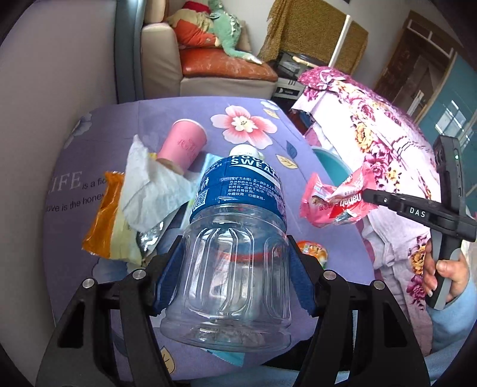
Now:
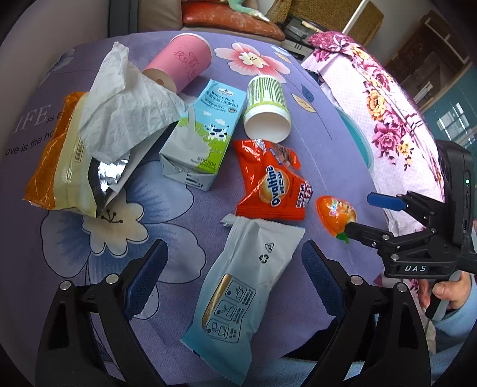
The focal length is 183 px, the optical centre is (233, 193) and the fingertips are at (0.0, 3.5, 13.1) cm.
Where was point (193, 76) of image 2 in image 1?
[194, 157]
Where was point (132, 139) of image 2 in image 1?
[159, 217]
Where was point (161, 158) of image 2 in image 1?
[179, 226]
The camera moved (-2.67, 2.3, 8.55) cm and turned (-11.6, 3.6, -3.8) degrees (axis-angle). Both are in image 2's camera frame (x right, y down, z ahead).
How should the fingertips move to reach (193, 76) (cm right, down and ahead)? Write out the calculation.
In image 1: (194, 157)
Lens distortion: too large to triangulate
Depth ≈ 19.3 cm
Right of the camera ≈ -5.0 cm
Down from the camera ≈ -14.8 cm
Offset = (right, down, depth) − fingertips = (-5.0, -14.8, 19.3) − (0.0, 3.5, 13.1) = (-5.0, -18.3, 6.2) cm
Is that point where the fingertips would close? no
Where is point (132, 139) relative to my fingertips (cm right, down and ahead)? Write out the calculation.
In image 1: (159, 217)
Lens distortion: too large to triangulate
Depth ≈ 12.4 cm
Right of the camera ≈ -7.9 cm
Down from the camera ≈ -4.2 cm
Offset = (right, down, depth) − fingertips = (-7.9, -4.2, 12.4) − (0.0, 3.5, 13.1) = (-7.9, -7.7, -0.7) cm
Is that point where the fingertips would close? no
